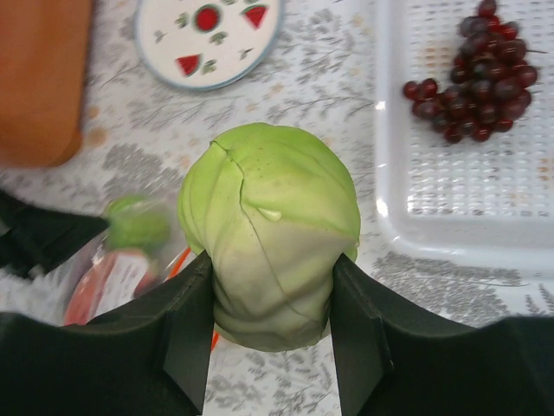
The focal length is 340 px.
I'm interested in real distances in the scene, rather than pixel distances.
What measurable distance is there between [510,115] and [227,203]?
1.037 ft

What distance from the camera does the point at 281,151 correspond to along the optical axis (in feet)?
0.435

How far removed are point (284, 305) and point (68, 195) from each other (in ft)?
1.529

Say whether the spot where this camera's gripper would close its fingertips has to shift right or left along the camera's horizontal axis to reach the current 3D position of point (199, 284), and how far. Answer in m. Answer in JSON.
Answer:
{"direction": "left", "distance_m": 0.022}

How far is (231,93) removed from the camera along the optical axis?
1.456ft

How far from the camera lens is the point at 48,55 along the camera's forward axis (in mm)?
405

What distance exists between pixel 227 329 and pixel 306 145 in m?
0.081

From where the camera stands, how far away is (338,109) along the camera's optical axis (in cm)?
41.4

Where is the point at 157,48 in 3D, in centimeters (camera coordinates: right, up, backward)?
(-16.3, 22.2, -46.1)

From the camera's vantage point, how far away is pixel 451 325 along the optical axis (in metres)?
0.073

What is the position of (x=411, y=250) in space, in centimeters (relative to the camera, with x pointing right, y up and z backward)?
(15.1, -4.3, -38.1)

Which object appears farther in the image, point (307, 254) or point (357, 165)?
point (357, 165)

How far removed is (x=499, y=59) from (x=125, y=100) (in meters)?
0.455

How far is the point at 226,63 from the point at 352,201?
0.369 metres

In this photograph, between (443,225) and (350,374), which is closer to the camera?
(350,374)

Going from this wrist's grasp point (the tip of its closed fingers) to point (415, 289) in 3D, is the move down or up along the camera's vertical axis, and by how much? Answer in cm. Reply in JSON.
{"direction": "down", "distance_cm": 6.7}

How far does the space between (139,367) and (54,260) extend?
0.331 metres

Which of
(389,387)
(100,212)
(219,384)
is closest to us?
(389,387)

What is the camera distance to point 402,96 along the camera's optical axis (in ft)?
1.280

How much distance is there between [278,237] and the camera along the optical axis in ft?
0.380

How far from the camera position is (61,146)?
17.57 inches

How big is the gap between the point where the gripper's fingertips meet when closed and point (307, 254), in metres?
0.033

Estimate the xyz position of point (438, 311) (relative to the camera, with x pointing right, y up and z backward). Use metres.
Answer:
(0.176, -0.109, -0.368)

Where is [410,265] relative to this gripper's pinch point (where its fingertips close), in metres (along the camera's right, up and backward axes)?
(0.151, -0.041, -0.230)

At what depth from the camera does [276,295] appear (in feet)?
0.386

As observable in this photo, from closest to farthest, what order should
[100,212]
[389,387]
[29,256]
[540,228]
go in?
1. [389,387]
2. [29,256]
3. [540,228]
4. [100,212]

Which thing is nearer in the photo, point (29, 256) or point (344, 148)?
point (29, 256)
